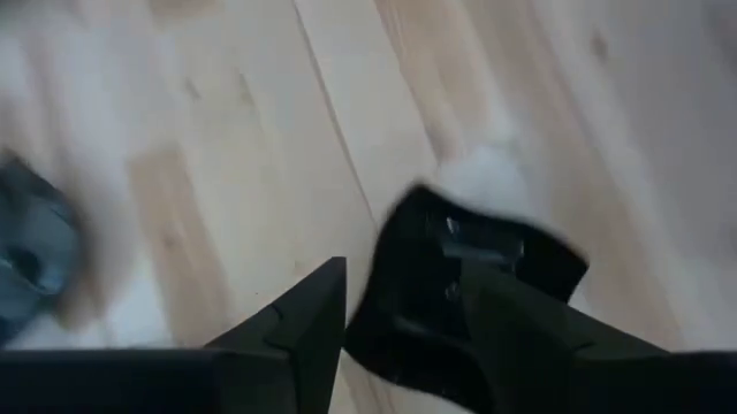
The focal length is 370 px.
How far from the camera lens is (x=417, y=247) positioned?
196 millimetres

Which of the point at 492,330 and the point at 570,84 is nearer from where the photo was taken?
the point at 492,330

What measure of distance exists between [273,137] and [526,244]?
15.4cm

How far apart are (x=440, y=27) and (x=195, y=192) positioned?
17.5 cm

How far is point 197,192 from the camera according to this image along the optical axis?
0.227 m

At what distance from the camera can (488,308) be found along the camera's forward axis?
0.087 metres

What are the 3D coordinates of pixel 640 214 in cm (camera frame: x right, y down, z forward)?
(13.7, 0.2, 18.8)

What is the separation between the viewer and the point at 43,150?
0.813 feet

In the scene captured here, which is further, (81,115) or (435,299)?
(81,115)

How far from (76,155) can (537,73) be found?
0.289m

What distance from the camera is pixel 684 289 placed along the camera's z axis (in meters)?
0.182

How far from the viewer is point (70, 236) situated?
223 millimetres

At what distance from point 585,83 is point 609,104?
1.7 centimetres

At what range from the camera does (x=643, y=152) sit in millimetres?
191

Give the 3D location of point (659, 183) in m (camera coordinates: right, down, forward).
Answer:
(0.146, -0.013, 0.188)

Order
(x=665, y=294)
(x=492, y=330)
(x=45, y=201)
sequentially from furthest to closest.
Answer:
(x=45, y=201), (x=665, y=294), (x=492, y=330)

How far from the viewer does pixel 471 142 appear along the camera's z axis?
8.06 inches
